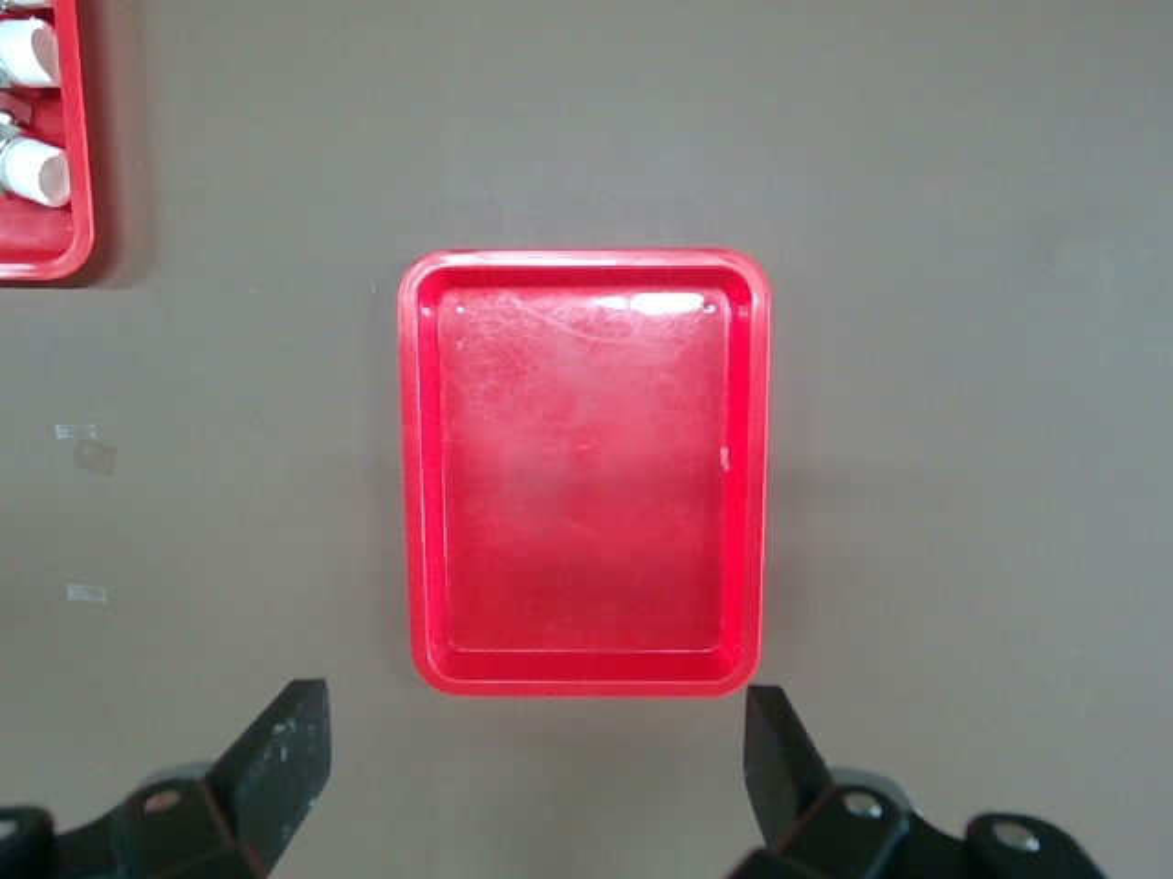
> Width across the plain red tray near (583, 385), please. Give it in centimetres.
Approximately 26.5 cm.
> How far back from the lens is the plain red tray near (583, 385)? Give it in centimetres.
The depth is 54.1 cm.
